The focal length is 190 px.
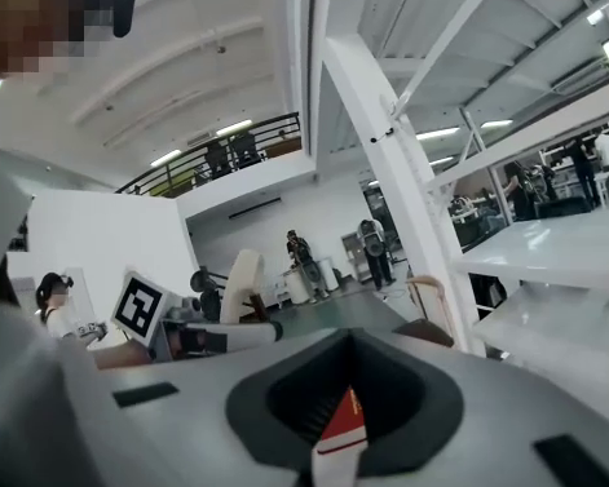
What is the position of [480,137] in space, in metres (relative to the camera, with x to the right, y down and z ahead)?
(1.080, -0.686, 0.819)

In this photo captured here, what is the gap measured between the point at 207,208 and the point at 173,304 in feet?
12.336

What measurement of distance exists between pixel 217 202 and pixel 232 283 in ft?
12.059

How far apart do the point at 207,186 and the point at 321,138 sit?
2323mm

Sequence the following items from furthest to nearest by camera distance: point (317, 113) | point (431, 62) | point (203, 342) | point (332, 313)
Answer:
point (332, 313)
point (317, 113)
point (431, 62)
point (203, 342)

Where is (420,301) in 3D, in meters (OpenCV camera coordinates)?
(0.712, 0.379, 1.059)

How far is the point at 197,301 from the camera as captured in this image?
275 millimetres

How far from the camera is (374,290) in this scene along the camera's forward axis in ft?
11.730

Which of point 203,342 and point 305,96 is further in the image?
point 305,96

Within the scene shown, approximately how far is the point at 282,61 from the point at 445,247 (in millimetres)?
4849

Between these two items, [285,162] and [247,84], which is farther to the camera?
[247,84]

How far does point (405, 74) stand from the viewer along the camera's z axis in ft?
4.781

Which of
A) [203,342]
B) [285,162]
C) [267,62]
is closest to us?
[203,342]

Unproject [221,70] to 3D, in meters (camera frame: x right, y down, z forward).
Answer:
(-2.388, -4.358, 4.031)

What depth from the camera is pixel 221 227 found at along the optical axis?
4.501m

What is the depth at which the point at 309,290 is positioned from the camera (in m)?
4.119

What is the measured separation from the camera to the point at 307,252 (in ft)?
13.080

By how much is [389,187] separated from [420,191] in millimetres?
178

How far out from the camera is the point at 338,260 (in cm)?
451.9

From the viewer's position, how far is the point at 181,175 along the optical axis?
12.878ft

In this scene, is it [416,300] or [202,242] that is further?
[202,242]

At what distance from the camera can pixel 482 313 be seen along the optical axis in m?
0.849

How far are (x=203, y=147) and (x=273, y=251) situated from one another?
270.2 centimetres
